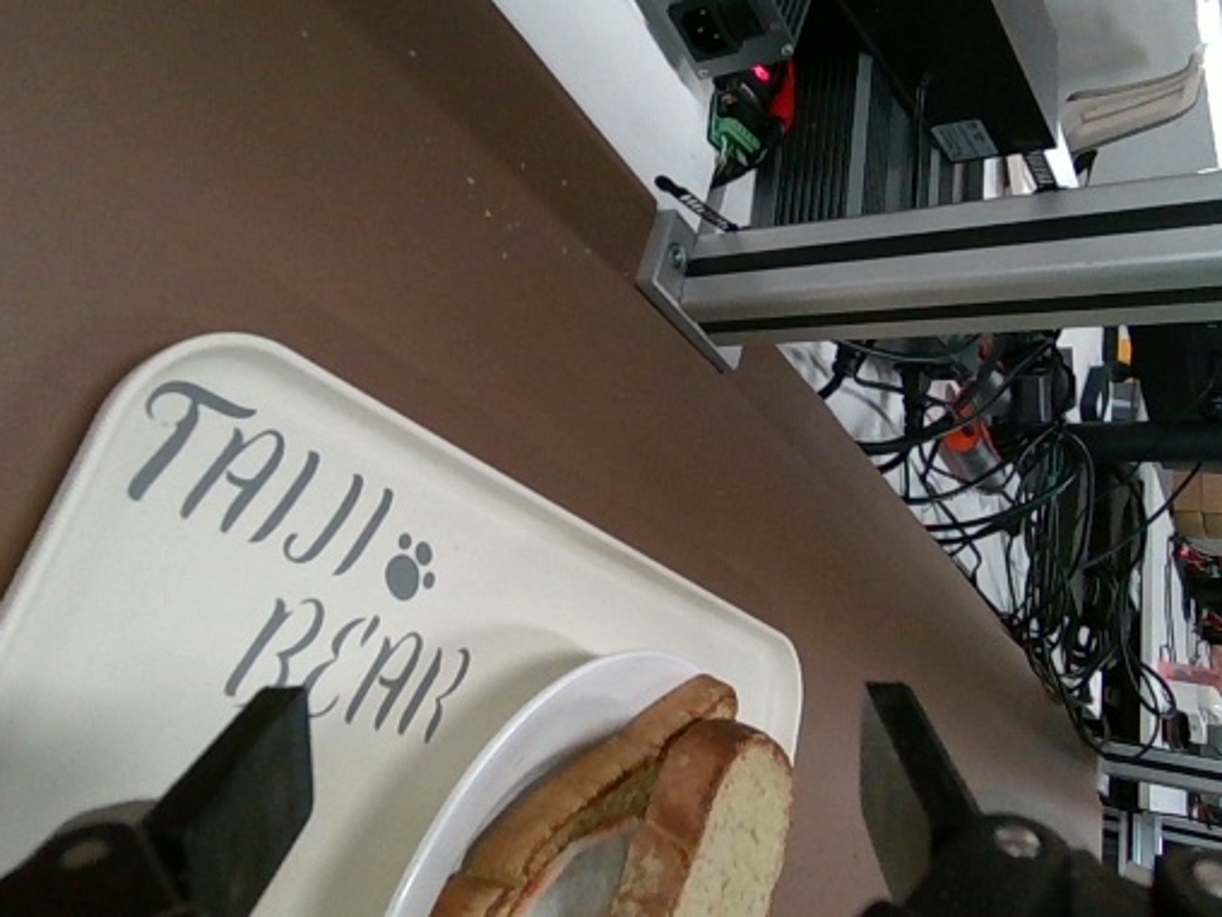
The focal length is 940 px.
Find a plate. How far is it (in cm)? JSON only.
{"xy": [513, 785], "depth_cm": 31.8}
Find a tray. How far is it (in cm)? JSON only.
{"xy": [87, 607], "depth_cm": 21.1}
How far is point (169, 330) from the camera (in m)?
0.23
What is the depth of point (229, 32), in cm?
25.0
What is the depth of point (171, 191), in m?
0.23
